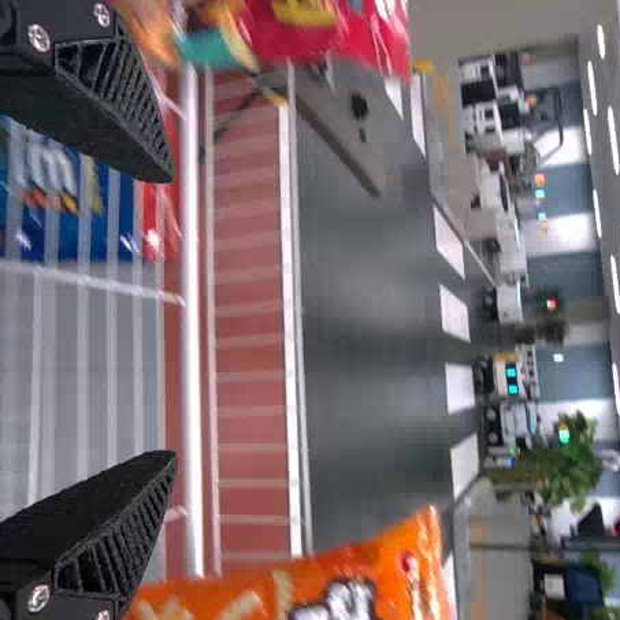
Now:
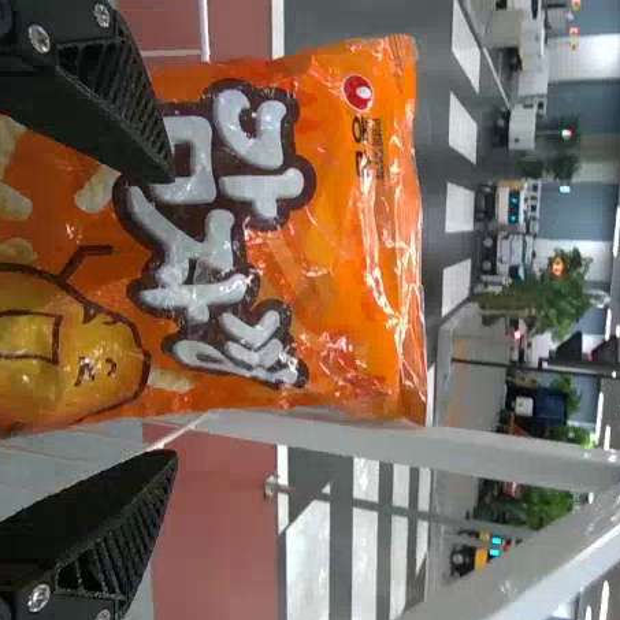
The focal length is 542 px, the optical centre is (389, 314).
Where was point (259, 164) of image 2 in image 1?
out of view
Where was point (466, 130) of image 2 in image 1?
[457, 314]
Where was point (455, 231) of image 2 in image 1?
[457, 410]
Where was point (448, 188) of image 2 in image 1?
[446, 370]
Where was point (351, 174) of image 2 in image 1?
[408, 617]
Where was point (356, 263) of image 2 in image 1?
out of view
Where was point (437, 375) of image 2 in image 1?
[457, 563]
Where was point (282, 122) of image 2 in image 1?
[368, 598]
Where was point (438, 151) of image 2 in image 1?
[434, 336]
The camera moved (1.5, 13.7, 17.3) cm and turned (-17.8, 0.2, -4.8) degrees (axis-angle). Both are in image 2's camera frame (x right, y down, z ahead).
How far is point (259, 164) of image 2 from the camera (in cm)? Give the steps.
In image 1: out of view, so can't triangulate
Estimated depth ~ 19.8 cm
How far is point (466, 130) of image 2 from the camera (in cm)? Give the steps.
In image 1: (457, 314)
Lens distortion: small
With the camera's turn undone = (457, 314) rotated by (17.8, -0.2, 4.8) degrees = (465, 146)
Parallax in y = 146 - 130 = 16 px
Pixels from centre = 146 - 314 = -168 px
Depth = (focal length * move down - pixels from centre * move ahead) / parallax = (542 * 13.7 - (-168) * 17.3) / 16 = (7425.4 - (-2906.4)) / 16 = 10331.8 / 16 = 645.7 cm
